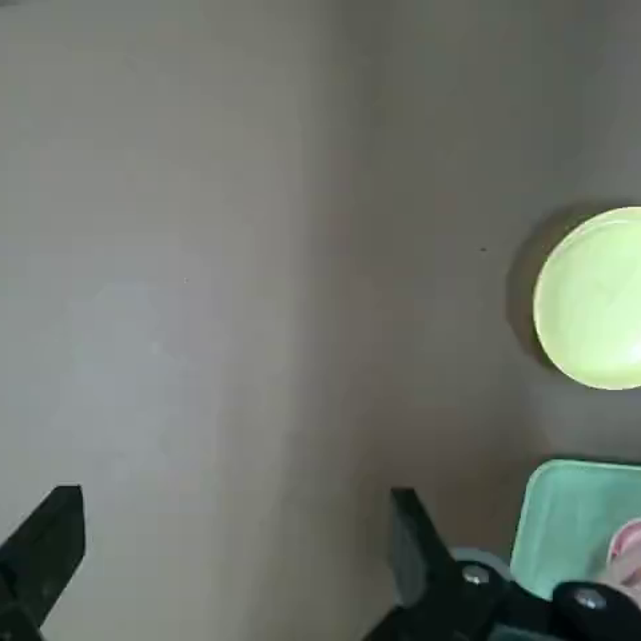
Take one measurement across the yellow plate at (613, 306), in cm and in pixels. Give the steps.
Real size ≈ 18.4 cm
Edge pixels: (612, 210), (612, 389)
Size in the image = 389 - 210 = 179 px
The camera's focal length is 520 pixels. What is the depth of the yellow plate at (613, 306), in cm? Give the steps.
Depth = focal length · real size / size in the image = 520 · 18.4 / 179 = 53.5 cm
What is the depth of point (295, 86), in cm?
49.5
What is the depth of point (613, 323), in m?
0.537
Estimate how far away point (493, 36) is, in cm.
49.0
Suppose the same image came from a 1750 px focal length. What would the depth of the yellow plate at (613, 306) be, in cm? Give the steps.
Depth = focal length · real size / size in the image = 1750 · 18.4 / 179 = 179.9 cm
